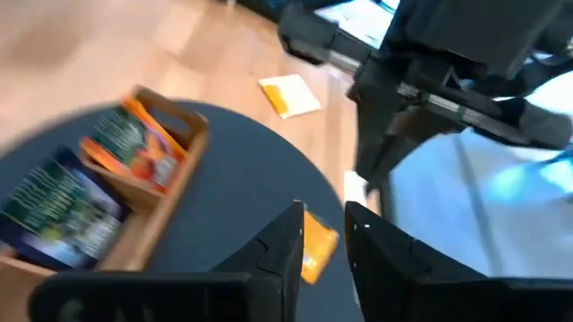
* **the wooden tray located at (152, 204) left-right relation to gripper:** left
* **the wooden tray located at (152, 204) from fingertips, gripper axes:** 12.9 cm left, 6.2 cm down, 12.6 cm forward
